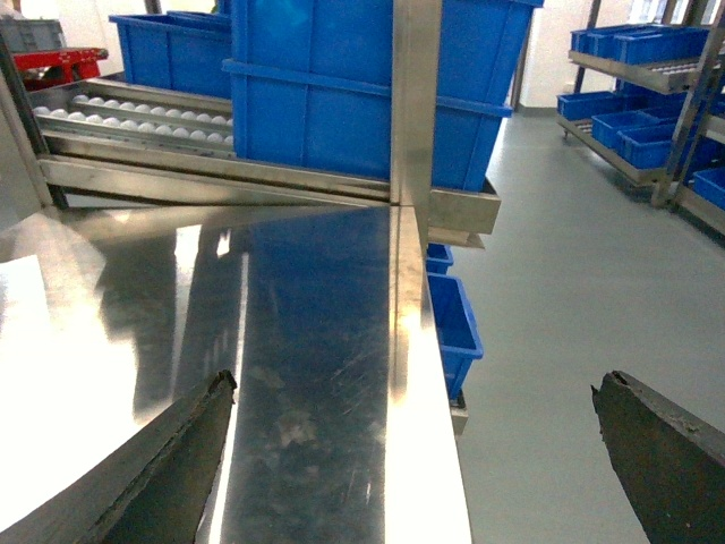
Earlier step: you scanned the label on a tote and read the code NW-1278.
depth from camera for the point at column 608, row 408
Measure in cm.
Around 9.4 cm.
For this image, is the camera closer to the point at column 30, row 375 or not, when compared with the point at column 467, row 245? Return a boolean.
True
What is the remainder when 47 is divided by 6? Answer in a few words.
The remainder is 5.
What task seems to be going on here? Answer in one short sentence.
No clear task is under way, as your gripper is open and empty over a bare metal surface.
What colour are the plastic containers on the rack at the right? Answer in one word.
Blue
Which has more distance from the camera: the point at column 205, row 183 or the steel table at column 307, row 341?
The point at column 205, row 183.
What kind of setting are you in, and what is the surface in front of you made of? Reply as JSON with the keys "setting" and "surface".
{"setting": "warehouse or industrial workspace", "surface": "shiny metal"}
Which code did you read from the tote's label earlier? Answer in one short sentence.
The code you asked about was NW-1278.
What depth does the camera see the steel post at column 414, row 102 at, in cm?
Around 65.6 cm.
